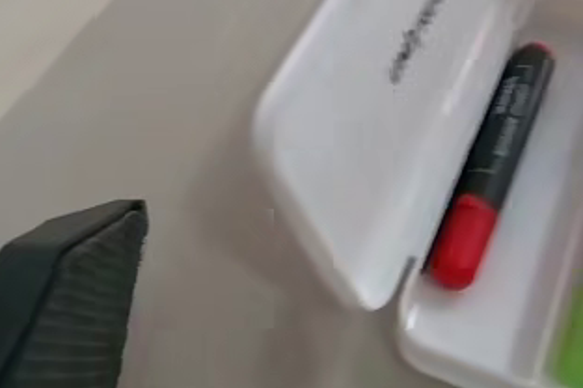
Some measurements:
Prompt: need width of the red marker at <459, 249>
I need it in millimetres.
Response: 17mm.

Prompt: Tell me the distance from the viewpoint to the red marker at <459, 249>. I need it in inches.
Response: 9.5in.

